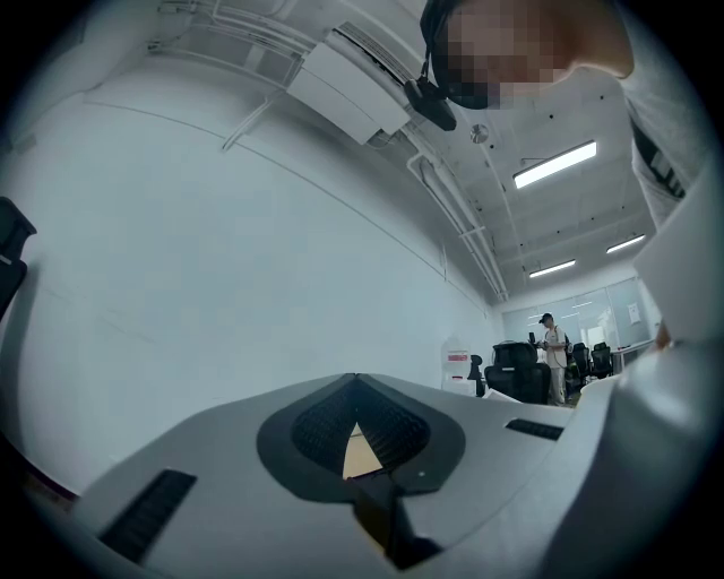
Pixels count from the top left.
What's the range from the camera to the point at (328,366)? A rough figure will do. approximately 0.9 m
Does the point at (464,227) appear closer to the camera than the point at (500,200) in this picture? yep
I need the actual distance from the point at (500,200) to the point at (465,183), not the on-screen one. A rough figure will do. approximately 1.0 m
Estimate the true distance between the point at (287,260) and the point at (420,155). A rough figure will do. approximately 1.6 m
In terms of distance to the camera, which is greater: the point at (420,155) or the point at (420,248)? the point at (420,248)
